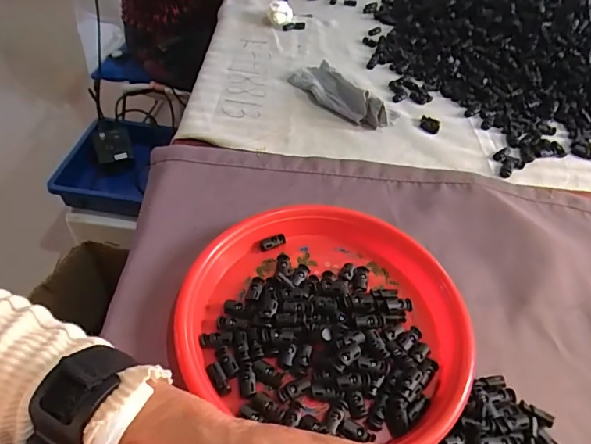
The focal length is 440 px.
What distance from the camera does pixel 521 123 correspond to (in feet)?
2.154

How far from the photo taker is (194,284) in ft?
1.326

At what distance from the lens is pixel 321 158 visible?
563 mm

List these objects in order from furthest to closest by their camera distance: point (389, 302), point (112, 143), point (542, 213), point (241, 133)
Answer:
1. point (112, 143)
2. point (241, 133)
3. point (542, 213)
4. point (389, 302)

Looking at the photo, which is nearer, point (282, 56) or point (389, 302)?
point (389, 302)

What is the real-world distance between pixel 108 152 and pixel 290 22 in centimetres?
47.2

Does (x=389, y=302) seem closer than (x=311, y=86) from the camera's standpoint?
Yes

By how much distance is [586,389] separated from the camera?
39.2 centimetres

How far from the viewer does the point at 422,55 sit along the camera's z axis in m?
0.758

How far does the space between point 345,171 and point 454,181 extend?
13.7cm

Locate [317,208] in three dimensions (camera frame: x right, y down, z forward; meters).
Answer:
(0.024, -0.015, 0.472)

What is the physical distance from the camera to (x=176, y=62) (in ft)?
3.406

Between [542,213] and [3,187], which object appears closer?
[542,213]

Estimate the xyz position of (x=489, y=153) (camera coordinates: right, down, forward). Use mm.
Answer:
(272, -96, 613)

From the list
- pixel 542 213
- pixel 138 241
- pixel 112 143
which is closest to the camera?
pixel 138 241

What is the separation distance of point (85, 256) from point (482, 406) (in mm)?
619

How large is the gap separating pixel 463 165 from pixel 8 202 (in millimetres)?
1997

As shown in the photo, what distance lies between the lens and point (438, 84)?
28.21 inches

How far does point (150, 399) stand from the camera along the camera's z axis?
0.211 metres

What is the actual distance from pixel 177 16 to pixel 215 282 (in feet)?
2.515

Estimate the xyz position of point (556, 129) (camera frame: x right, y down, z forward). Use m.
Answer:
(0.392, -0.139, 0.658)

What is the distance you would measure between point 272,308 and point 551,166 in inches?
18.12

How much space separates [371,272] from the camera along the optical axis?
0.450m
